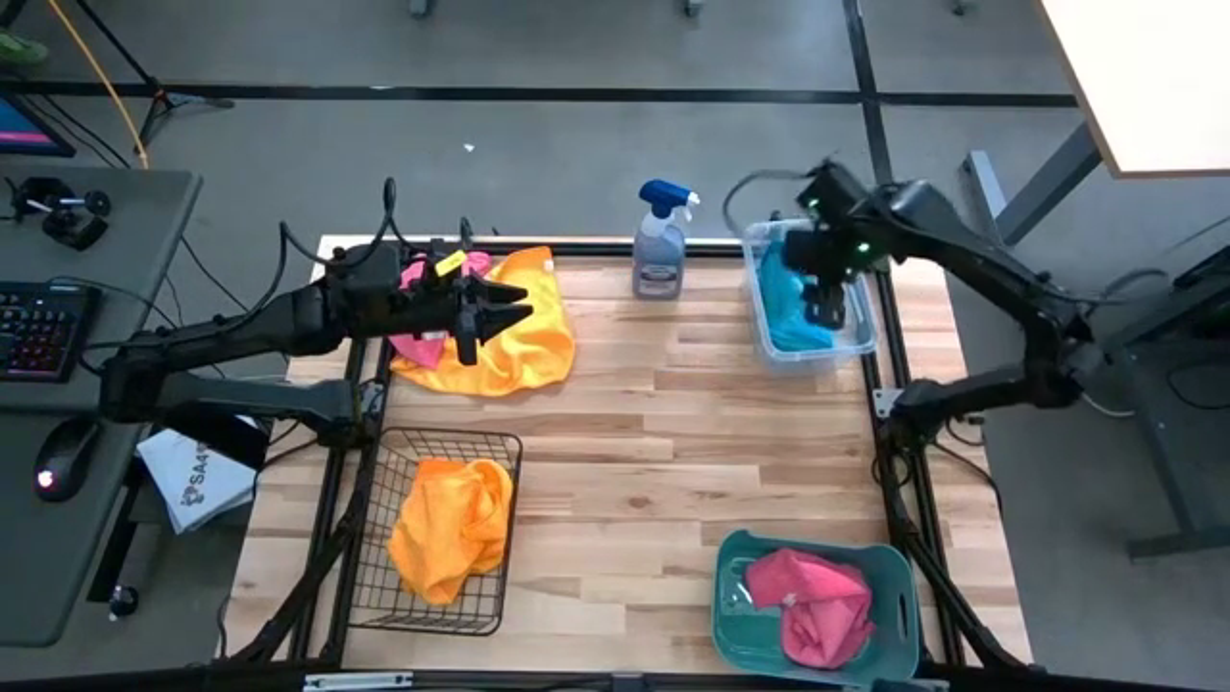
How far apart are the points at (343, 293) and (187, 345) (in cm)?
19.2
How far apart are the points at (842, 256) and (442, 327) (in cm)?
51.4
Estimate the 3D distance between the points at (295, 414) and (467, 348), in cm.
36.2
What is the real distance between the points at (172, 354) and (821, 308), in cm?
78.7
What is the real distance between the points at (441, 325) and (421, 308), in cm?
3.1
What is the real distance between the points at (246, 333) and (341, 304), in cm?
11.5
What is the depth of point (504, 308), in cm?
74.8
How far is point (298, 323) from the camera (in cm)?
68.4
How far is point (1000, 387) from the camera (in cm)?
75.4
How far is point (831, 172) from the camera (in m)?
0.73
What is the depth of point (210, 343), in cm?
68.3
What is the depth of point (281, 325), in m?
0.69
